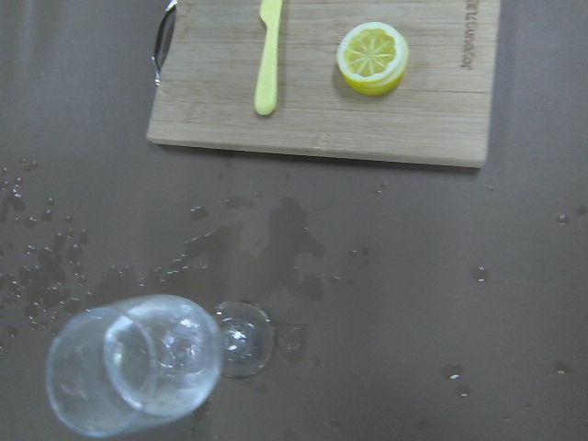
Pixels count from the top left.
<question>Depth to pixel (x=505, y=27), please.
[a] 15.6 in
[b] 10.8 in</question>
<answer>[a] 15.6 in</answer>
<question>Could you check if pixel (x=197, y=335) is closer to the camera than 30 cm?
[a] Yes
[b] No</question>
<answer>[a] Yes</answer>
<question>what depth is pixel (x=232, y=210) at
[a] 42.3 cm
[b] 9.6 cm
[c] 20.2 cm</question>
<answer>[a] 42.3 cm</answer>
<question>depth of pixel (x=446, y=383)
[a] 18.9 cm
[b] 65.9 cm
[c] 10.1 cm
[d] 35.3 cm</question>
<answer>[d] 35.3 cm</answer>
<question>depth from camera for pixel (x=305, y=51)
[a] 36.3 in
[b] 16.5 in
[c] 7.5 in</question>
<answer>[b] 16.5 in</answer>
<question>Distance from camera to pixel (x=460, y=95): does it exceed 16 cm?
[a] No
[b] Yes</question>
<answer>[b] Yes</answer>
